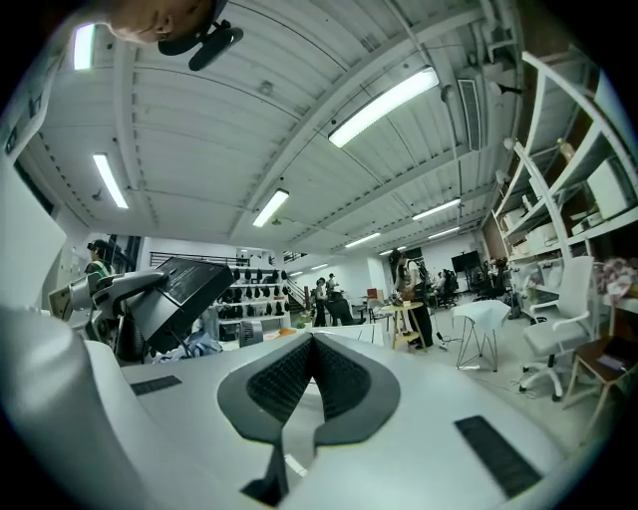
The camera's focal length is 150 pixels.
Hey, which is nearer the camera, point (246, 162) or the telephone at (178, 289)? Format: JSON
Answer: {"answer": "telephone at (178, 289)"}
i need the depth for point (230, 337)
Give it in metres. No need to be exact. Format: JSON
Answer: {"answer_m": 2.98}
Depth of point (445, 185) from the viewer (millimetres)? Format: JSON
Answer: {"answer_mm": 2687}
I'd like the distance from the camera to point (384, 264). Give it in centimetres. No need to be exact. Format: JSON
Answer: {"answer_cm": 607}
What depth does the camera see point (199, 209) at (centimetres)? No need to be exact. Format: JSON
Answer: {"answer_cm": 268}
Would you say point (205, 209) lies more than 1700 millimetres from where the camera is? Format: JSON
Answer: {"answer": true}
